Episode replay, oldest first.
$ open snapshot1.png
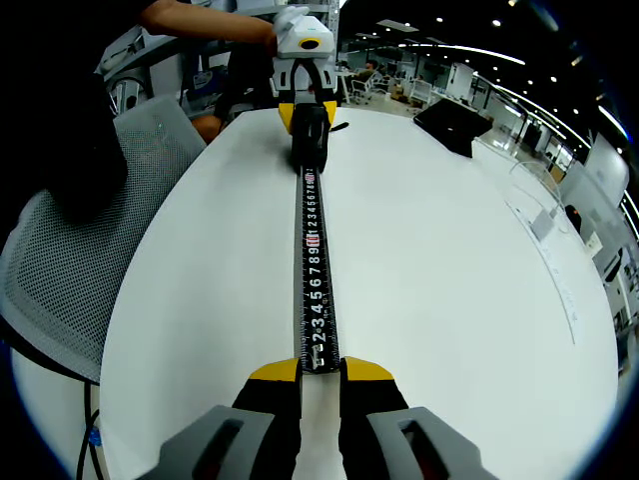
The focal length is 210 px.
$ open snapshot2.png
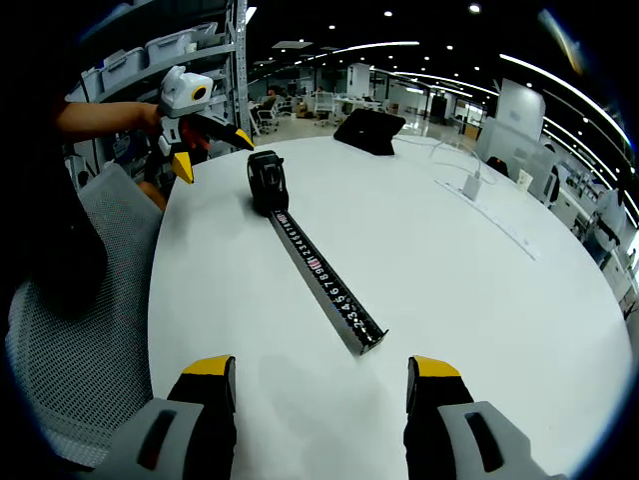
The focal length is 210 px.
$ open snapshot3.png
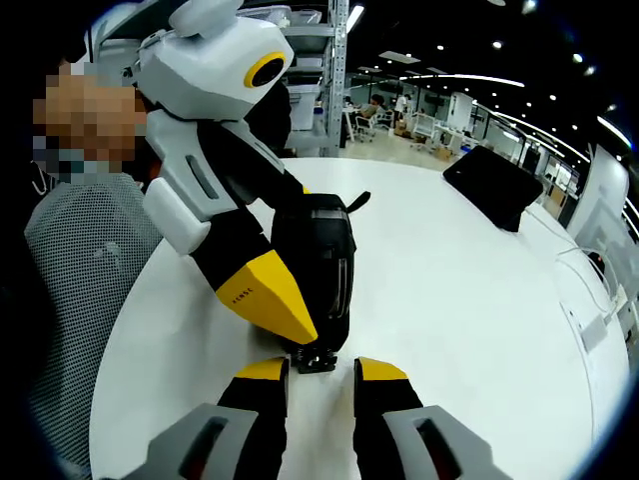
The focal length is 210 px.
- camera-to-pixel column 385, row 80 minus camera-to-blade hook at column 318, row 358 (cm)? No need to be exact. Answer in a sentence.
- Pixel column 385, row 80 is farther by 392 centimetres.
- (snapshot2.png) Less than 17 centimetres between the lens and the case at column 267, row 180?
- No.
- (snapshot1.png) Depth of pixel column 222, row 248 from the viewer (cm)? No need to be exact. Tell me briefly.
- Looks like 18 centimetres.
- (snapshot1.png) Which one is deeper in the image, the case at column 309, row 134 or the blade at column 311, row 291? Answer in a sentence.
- The case is the more distant one.
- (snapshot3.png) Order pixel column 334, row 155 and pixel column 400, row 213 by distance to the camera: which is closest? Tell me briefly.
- Should be pixel column 400, row 213.
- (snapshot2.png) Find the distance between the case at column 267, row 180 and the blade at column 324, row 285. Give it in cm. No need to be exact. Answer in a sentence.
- My estimate is 17 centimetres.
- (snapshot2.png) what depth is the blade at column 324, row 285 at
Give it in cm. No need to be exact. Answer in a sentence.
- I'd estimate 20 centimetres.
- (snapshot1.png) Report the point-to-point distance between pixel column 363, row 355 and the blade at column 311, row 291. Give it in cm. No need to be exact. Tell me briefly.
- Looks like 6 centimetres.
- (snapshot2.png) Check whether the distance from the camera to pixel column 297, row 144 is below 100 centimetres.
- Yes.
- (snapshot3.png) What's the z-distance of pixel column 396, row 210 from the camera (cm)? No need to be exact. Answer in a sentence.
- It's roughly 29 centimetres from the lens.
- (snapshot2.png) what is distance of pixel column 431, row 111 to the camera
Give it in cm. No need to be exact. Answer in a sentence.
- That's 417 centimetres.
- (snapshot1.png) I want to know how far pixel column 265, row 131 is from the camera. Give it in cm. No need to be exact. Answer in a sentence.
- Its depth is about 37 centimetres.
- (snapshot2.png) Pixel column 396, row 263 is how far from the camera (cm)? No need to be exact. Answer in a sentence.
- Pixel column 396, row 263 sits about 24 centimetres away.
